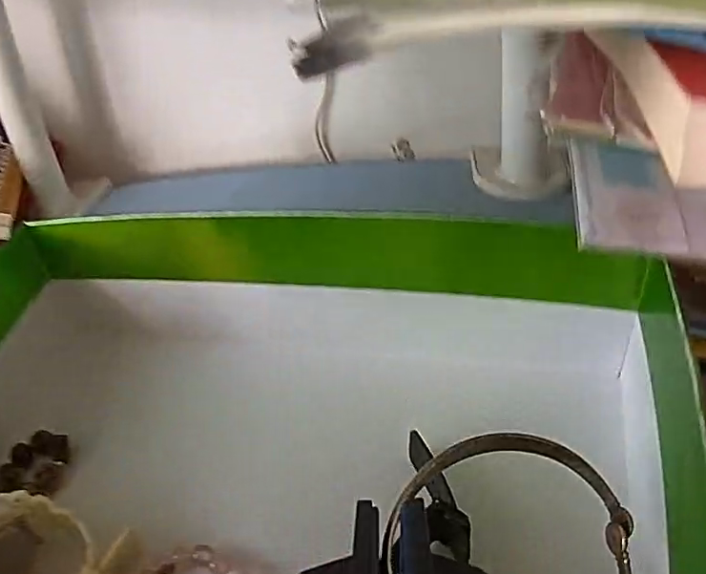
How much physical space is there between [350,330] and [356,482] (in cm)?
6.4

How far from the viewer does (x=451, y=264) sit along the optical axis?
8.32 inches

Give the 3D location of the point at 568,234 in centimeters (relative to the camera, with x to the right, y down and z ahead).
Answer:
(7.3, -1.9, 19.1)

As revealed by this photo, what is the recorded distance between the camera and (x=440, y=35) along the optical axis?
139 millimetres

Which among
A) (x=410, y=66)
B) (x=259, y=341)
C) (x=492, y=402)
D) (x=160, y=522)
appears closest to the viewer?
(x=160, y=522)

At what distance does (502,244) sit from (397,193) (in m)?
0.190

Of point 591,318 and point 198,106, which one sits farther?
point 198,106

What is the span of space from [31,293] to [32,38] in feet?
0.885

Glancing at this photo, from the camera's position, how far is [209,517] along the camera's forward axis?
7.89 inches

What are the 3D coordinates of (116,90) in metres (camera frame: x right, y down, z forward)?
(-0.189, -0.162, 0.429)

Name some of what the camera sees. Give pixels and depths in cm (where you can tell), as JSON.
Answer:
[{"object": "pink bead bracelet", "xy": [205, 558]}, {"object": "white floor", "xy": [305, 401], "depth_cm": 23.4}, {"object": "silver bangle", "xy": [592, 494]}]

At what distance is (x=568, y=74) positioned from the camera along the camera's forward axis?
22.7 centimetres

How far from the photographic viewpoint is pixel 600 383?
21.9 centimetres

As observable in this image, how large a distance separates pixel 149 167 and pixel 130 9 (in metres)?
0.138

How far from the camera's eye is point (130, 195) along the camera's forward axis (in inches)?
17.14

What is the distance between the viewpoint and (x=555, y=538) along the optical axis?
17.5cm

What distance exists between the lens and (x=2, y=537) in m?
0.167

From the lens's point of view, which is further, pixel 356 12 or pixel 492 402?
pixel 492 402
